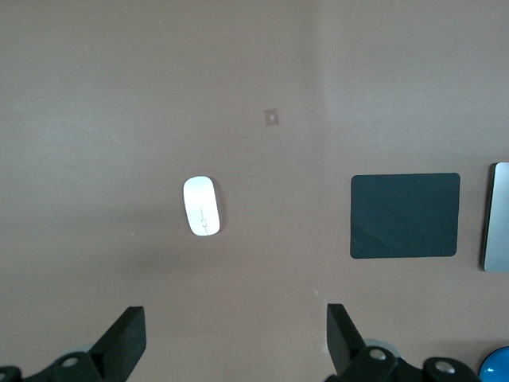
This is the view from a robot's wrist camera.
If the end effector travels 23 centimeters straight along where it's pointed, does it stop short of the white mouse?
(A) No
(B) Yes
(B) Yes
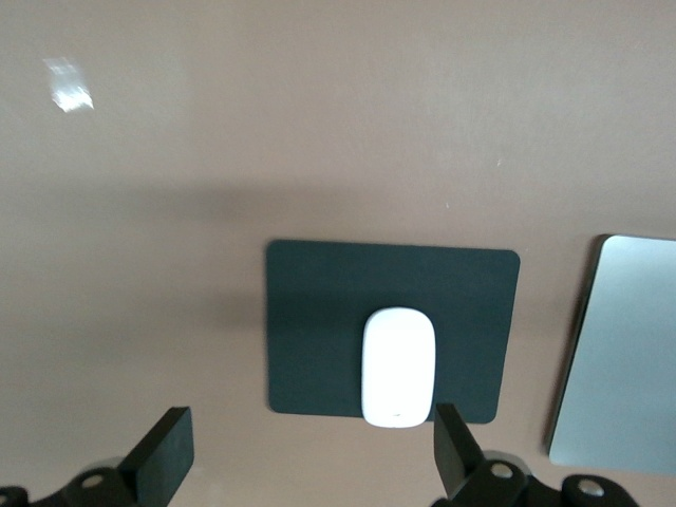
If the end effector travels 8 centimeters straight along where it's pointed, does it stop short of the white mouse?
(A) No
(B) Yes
(B) Yes
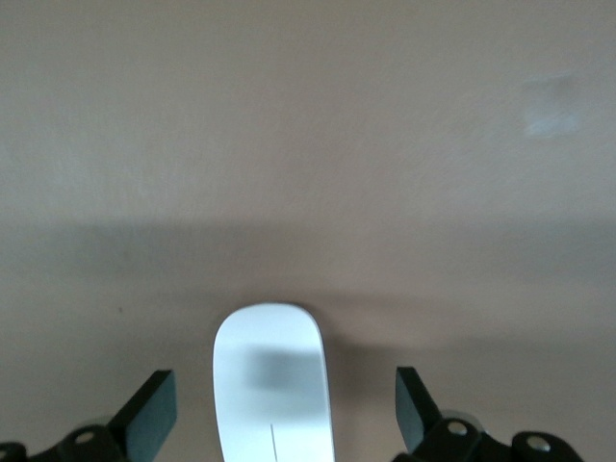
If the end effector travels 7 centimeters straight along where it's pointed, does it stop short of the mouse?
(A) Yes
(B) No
(B) No
